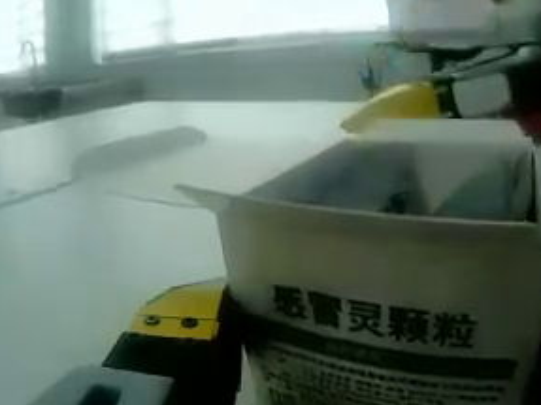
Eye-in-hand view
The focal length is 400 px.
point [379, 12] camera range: 1.222 meters.
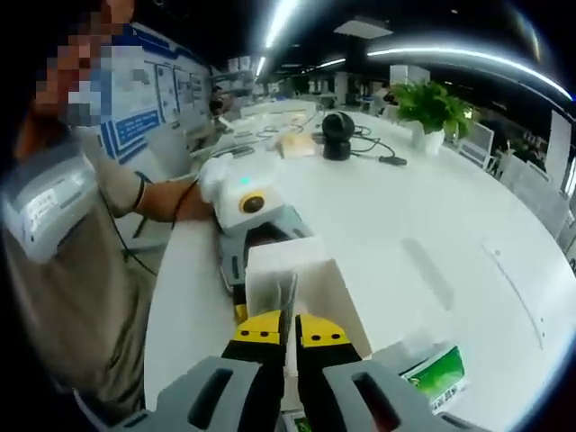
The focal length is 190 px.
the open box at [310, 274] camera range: 0.159 meters.
